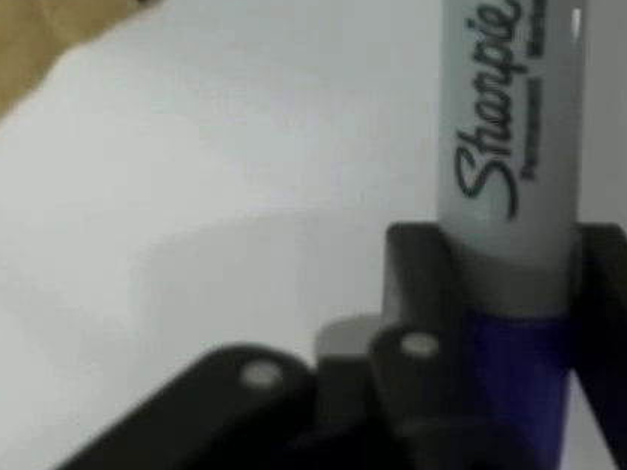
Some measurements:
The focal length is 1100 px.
<question>Checking: how far is point [228, 361] from point [449, 228]? I need it in cm. Tell me briefly.</question>
<answer>Measured in 3D, the distance from point [228, 361] to point [449, 228] is 5.3cm.</answer>
<question>Estimate, in the real 3D scene, the distance from point [481, 126] to point [440, 295]. I need it in cm. Tell me briefly.</question>
<answer>The distance from point [481, 126] to point [440, 295] is 2.8cm.</answer>
<question>As seen in the photo, which lies farther from the camera: point [165, 295] or point [228, 361]? Tell me briefly.</question>
<answer>Depth comparison of point [165, 295] and point [228, 361]: the farther is point [165, 295].</answer>
